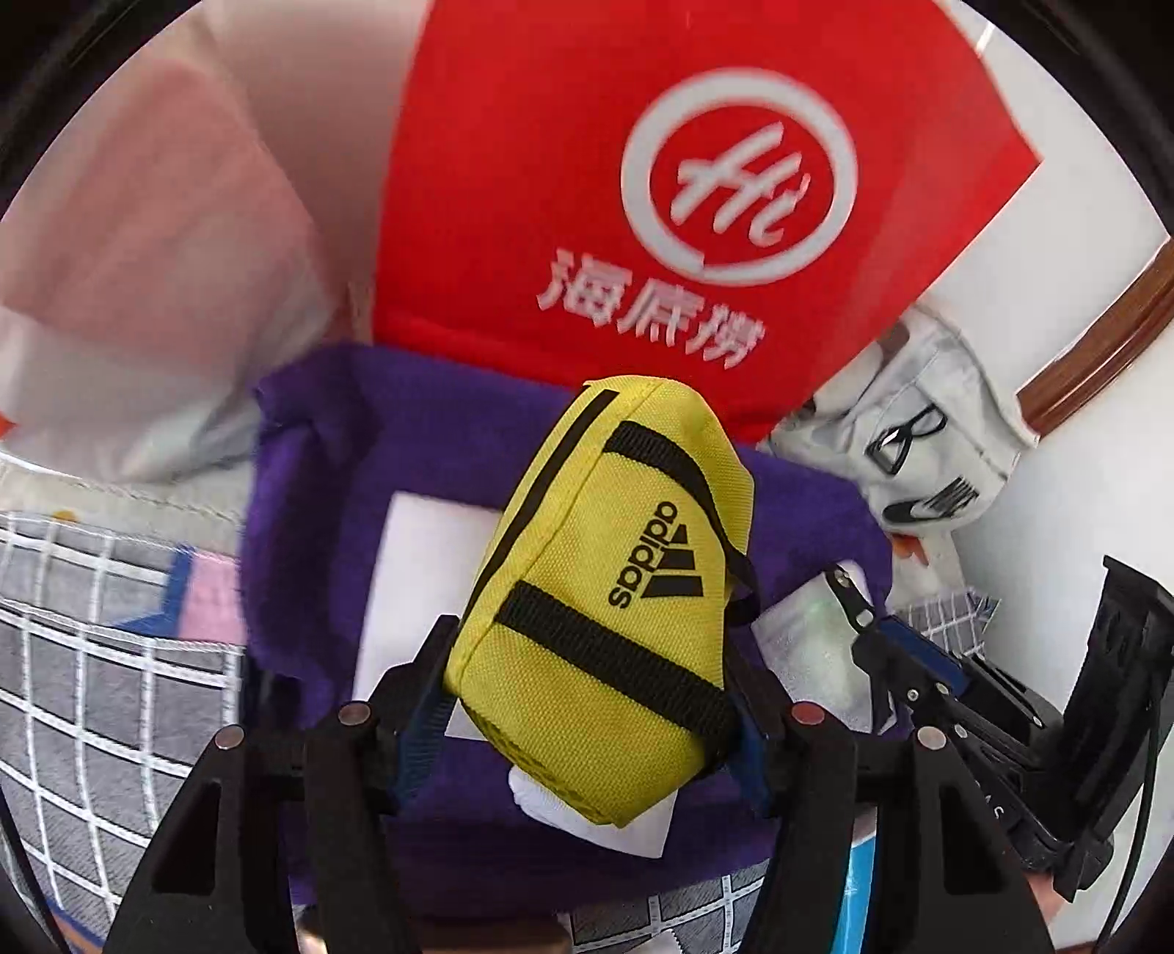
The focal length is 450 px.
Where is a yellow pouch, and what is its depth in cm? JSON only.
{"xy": [617, 610], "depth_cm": 8.4}
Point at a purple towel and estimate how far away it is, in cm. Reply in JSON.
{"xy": [323, 470], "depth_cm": 15.3}
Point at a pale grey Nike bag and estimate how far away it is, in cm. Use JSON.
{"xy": [932, 456], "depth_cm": 25.0}
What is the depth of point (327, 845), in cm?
4.2
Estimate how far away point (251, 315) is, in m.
0.118
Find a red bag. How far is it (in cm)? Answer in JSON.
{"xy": [529, 169], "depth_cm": 11.2}
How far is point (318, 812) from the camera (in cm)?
4.8
